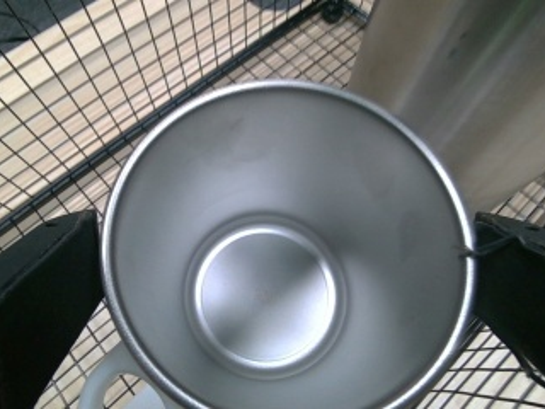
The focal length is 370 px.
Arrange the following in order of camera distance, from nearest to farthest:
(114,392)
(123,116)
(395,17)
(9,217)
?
(395,17) → (114,392) → (9,217) → (123,116)

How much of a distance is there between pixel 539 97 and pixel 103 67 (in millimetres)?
245

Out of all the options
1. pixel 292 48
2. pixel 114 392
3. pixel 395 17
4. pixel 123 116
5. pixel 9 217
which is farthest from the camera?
pixel 292 48

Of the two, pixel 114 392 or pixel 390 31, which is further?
pixel 114 392

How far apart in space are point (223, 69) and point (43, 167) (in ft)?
0.426

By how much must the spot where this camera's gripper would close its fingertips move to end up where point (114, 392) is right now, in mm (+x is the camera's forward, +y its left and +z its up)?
(56, 77, -82)

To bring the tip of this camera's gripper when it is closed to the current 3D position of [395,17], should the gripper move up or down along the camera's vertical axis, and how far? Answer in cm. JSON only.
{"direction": "up", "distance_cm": 6.4}

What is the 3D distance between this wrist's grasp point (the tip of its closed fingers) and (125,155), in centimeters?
14.6

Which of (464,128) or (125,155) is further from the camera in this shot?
(125,155)

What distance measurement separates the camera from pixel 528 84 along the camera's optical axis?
100mm

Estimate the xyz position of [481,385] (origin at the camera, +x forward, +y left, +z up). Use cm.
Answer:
(17.8, -9.7, -8.5)

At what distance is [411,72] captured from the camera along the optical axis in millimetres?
117

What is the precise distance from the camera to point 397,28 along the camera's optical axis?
114 millimetres

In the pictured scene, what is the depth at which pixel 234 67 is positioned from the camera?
0.248m

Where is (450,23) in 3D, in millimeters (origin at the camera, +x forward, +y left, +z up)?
(99, -46, 47)

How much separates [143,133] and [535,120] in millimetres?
196

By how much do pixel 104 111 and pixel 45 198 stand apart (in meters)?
0.067

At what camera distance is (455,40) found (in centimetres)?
10.0

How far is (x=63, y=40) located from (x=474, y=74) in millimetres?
267

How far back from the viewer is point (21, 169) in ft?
0.697

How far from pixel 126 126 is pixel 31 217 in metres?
0.077

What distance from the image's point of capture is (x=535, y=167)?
0.129 m

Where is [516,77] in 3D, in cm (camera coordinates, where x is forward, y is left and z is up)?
(9.9, -6.3, 3.3)

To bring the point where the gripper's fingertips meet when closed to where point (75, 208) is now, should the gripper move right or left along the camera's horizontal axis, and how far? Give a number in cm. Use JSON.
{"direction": "left", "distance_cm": 11.6}

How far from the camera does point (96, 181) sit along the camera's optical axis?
0.698ft

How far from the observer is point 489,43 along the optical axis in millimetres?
96

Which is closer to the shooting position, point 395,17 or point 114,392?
point 395,17
